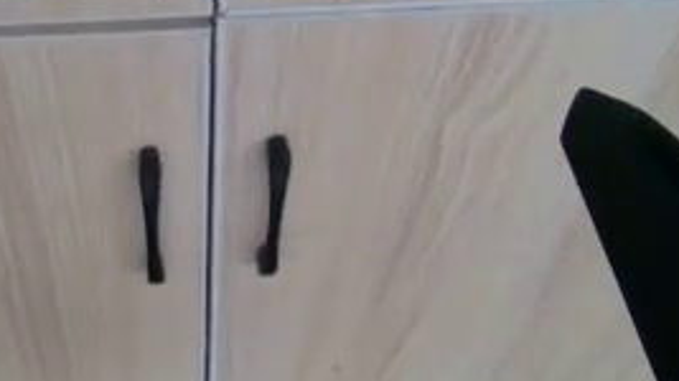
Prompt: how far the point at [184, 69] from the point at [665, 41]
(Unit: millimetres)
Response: 277 mm

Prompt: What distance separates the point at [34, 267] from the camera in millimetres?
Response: 598 mm

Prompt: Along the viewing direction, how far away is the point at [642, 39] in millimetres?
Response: 517 mm

